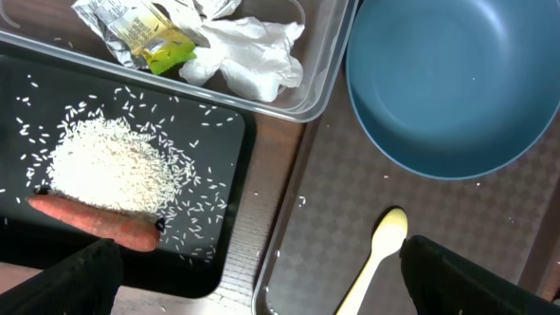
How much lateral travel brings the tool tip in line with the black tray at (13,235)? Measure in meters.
left: 0.246

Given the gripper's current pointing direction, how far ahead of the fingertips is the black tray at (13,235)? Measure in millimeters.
162

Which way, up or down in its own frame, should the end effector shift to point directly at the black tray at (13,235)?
down

